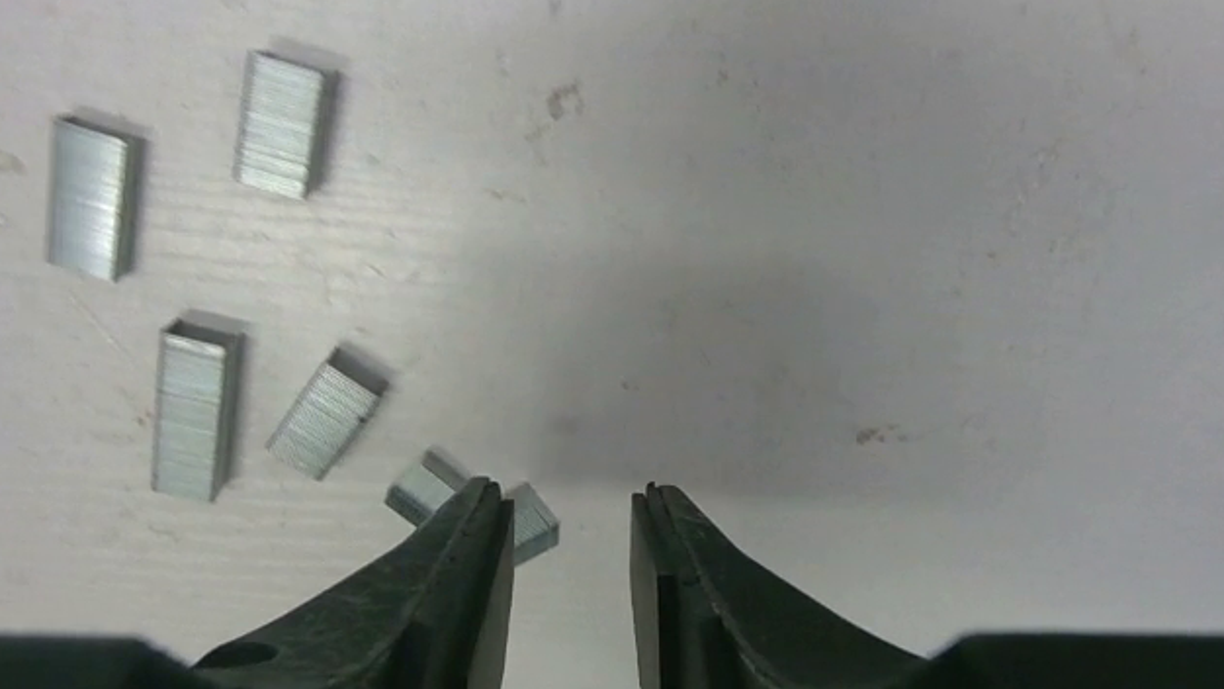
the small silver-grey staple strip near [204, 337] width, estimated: 1.5 cm
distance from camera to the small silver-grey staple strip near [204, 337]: 16.0 cm
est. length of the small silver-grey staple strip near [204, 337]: 3.8 cm
